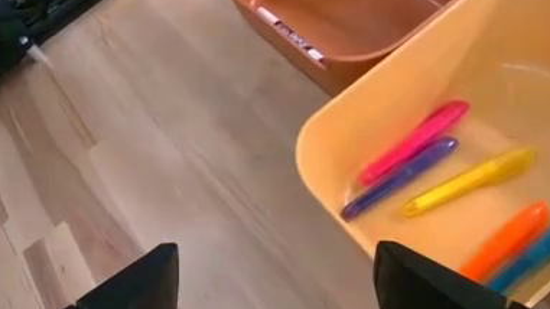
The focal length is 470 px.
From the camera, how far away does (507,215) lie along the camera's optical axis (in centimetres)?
29.5

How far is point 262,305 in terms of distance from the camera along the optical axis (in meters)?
0.303

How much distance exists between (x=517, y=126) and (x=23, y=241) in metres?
0.383

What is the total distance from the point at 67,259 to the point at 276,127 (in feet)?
0.641

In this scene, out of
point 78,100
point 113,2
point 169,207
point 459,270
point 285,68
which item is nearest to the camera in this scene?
point 459,270

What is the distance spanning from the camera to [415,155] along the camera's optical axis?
0.324 meters

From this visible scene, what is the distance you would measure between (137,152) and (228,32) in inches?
5.55

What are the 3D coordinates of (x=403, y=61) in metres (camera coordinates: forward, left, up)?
(0.285, -0.075, 0.054)

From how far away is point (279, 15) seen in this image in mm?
429

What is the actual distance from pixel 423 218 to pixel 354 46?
155 mm

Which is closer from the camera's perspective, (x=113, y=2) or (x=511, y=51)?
(x=511, y=51)

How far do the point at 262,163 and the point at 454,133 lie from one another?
136 millimetres

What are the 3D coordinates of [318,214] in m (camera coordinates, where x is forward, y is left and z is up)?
(0.327, -0.029, -0.042)

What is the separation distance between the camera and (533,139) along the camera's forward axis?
12.41 inches

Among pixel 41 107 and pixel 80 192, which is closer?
pixel 80 192

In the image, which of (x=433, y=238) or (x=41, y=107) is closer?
(x=433, y=238)

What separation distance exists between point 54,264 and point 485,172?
1.048 ft

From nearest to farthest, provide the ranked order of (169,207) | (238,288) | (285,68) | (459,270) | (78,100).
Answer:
(459,270) → (238,288) → (169,207) → (285,68) → (78,100)

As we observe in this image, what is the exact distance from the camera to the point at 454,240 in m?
0.295

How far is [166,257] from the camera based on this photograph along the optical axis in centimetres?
9.3

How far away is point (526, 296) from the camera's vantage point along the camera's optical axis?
249mm

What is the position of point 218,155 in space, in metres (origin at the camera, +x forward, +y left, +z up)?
(0.372, 0.045, -0.001)

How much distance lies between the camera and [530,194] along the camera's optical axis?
299 millimetres
